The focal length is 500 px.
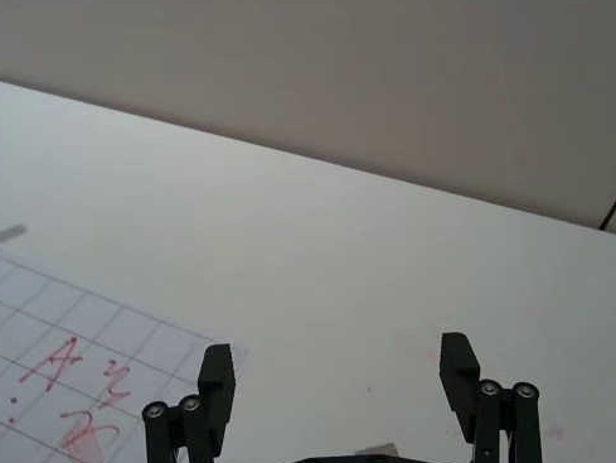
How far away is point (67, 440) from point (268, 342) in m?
0.115

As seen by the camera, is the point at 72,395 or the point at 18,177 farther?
the point at 18,177

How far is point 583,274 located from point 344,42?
0.885 ft

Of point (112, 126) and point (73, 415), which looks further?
point (112, 126)

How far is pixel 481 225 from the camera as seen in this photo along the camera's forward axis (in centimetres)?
38.7

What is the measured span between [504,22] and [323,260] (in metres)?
0.241

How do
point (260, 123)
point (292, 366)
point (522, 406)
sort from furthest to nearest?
point (260, 123)
point (292, 366)
point (522, 406)

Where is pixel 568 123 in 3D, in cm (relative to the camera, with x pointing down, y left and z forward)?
(-9.6, -23.0, 42.4)

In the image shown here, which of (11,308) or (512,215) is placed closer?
(11,308)

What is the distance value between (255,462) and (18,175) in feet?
0.911

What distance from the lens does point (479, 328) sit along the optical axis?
0.323 meters

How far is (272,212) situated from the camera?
37.3 centimetres

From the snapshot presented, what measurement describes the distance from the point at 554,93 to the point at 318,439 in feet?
1.120

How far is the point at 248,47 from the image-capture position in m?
0.439

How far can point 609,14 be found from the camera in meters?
0.367

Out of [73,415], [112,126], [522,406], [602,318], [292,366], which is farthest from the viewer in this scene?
[112,126]

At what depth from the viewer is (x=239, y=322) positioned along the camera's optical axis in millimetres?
307

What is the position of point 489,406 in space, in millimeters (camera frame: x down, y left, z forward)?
(53, -55, 148)

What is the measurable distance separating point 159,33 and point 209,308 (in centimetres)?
27.4

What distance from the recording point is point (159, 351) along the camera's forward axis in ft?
0.945

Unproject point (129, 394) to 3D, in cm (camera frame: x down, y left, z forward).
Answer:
(8.7, 9.6, 26.9)

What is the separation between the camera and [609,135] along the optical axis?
1.387 ft

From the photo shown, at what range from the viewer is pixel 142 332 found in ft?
0.967
